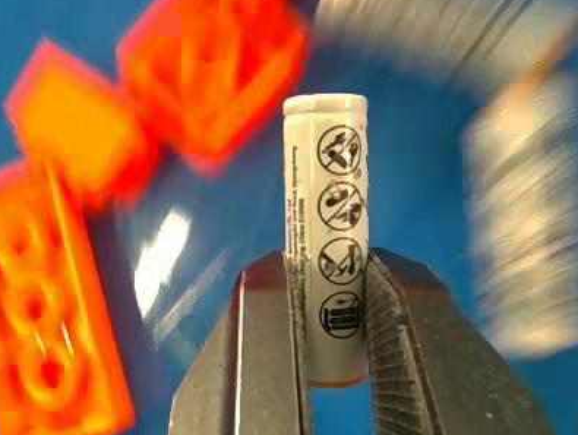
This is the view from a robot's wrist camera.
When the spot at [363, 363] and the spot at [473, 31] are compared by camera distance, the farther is the spot at [473, 31].
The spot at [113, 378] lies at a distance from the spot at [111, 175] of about 50 millimetres.
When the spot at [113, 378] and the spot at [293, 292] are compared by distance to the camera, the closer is the spot at [293, 292].
